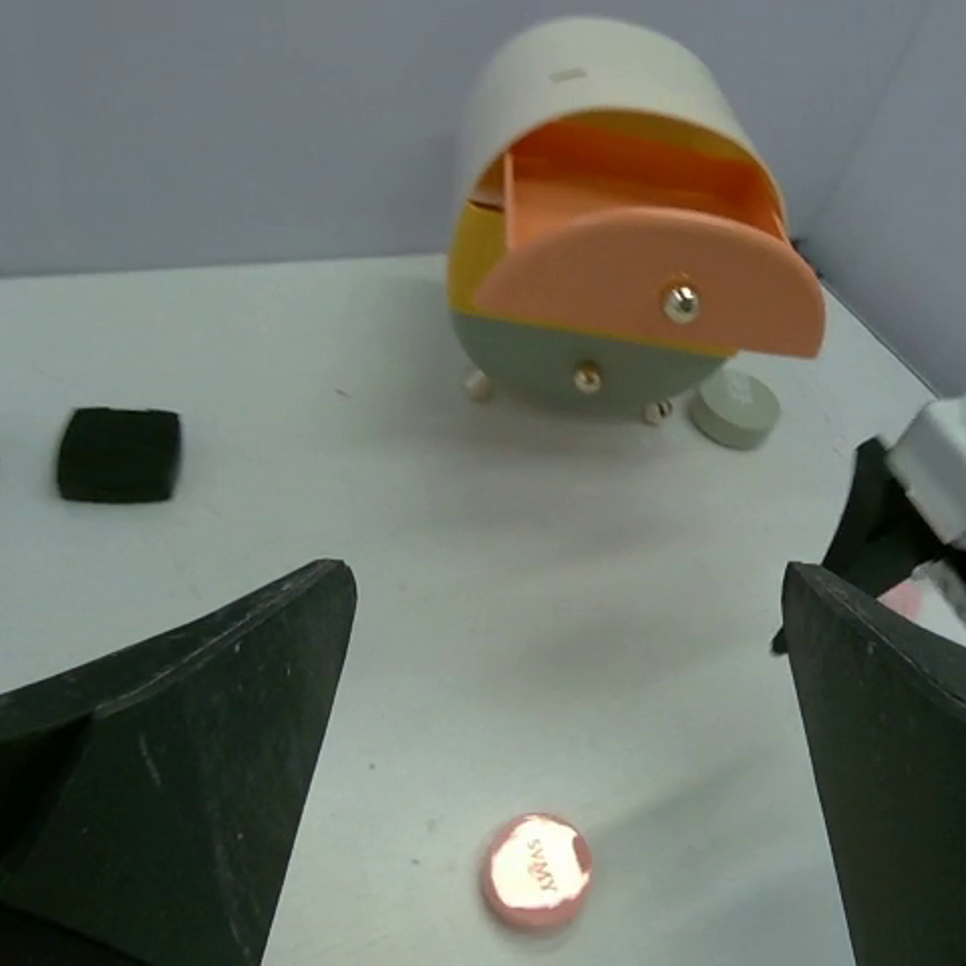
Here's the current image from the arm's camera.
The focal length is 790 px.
Distance of the pink round compact at (538, 856) from the gripper fingertips (centimeters)? approx. 30.7 cm
